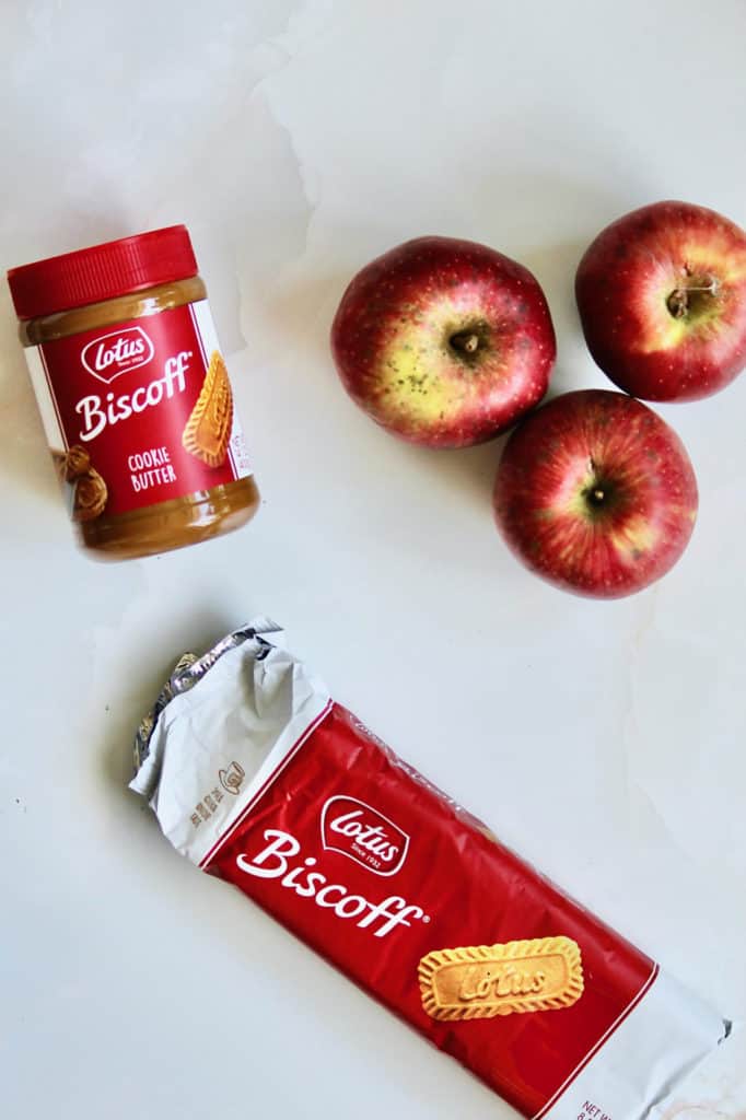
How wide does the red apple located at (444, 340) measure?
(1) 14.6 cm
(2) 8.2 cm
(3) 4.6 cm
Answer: (2)
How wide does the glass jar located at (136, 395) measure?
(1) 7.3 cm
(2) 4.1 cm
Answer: (1)
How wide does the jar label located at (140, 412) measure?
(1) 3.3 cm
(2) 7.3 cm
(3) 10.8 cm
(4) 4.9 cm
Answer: (2)
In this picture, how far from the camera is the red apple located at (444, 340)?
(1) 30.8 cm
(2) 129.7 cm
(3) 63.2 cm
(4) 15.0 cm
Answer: (3)
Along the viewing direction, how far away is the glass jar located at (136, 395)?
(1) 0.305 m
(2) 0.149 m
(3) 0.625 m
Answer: (3)
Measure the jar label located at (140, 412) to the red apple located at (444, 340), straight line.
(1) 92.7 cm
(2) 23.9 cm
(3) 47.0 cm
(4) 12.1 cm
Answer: (4)
